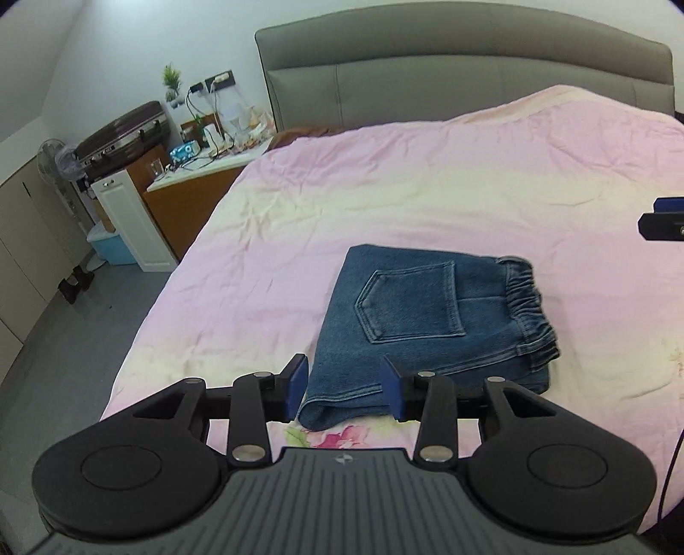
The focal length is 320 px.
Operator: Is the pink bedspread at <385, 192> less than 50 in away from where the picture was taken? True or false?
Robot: True
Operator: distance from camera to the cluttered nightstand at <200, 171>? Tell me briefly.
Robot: The cluttered nightstand at <200, 171> sits about 48 in away.
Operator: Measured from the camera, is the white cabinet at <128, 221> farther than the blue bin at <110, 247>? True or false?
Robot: False
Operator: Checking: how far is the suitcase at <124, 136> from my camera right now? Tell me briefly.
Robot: Around 46 in.
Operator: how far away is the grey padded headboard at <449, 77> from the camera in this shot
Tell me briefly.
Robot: 36 in, roughly.
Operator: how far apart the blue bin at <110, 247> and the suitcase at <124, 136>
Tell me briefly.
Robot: Looks like 39 in.
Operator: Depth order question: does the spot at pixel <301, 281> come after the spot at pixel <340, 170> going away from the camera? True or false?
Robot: False
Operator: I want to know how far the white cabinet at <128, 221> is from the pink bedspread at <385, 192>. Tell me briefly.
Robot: My estimate is 61 in.
